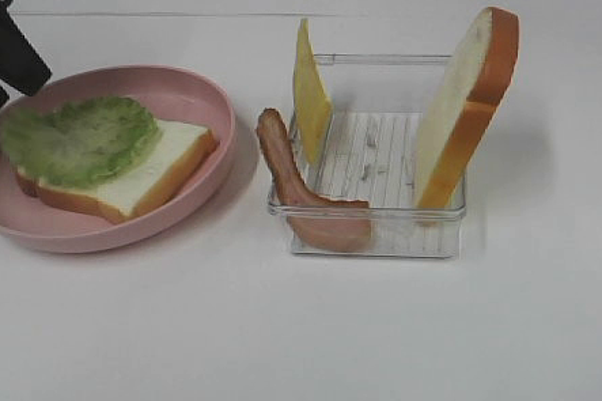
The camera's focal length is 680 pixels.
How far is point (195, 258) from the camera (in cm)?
48.4
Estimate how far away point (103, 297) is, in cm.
46.4
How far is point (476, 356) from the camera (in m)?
0.422
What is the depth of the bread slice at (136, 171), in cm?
50.3
